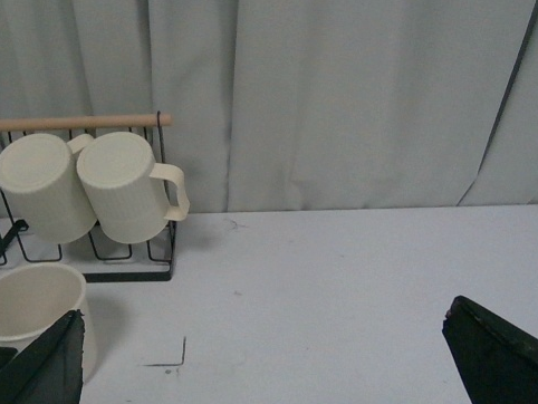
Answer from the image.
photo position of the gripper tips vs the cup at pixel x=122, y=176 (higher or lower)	lower
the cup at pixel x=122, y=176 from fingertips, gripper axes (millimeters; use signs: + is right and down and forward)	[-91, 109, 301]
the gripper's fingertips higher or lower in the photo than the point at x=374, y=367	higher
